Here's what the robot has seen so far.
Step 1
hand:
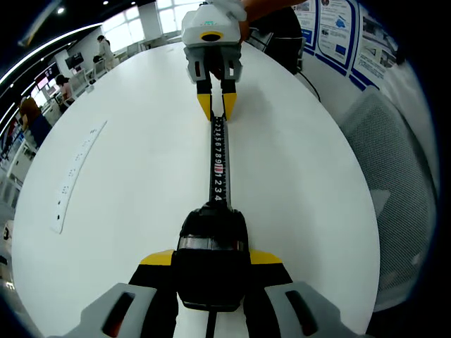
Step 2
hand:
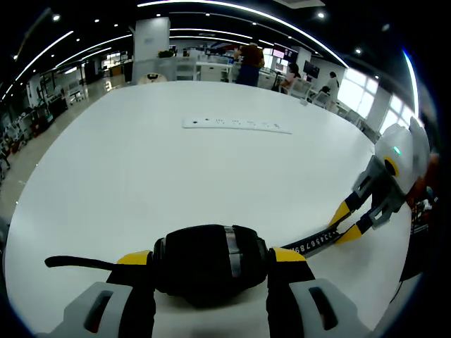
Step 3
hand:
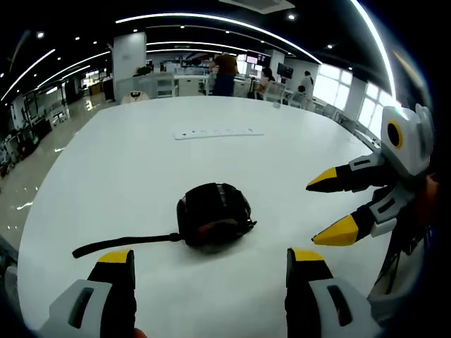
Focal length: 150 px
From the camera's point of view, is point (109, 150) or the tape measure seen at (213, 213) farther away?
point (109, 150)
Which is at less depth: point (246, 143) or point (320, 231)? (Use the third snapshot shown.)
point (320, 231)
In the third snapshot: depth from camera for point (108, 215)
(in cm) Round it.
20
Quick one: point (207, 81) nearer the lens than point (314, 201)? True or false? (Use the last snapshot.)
false
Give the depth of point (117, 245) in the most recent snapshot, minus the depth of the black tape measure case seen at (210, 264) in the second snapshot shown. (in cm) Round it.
10
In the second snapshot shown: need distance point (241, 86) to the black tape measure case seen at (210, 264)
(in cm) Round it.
91
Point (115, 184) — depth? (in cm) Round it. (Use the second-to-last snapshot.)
19
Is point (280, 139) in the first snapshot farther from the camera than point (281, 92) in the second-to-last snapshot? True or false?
false
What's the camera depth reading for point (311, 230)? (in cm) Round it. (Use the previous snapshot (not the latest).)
17
